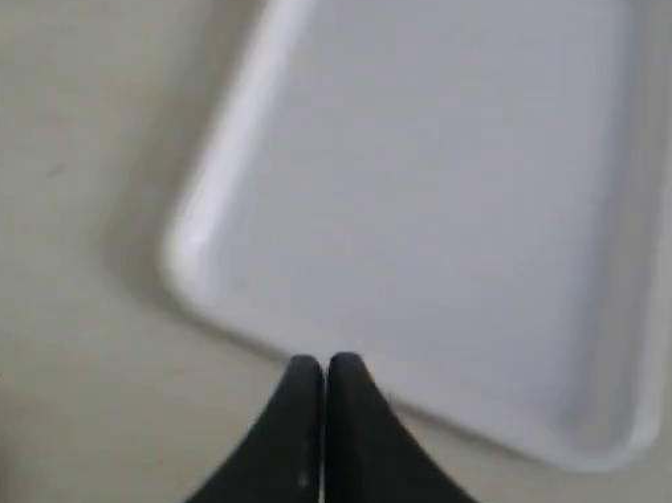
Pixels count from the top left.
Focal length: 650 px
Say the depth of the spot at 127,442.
Somewhere near 24.7 cm.

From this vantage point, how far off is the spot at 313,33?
Approximately 31.1 cm.

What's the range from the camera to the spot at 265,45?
Somewhere near 29.9 cm.

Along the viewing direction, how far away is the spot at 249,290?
The depth is 26.8 cm.

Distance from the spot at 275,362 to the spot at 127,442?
Somewhere around 6.2 cm.

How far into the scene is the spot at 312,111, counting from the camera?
Roughly 29.7 cm from the viewpoint.

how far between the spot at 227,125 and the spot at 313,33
Just about 6.6 cm.

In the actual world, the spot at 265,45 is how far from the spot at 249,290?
Just about 11.5 cm.

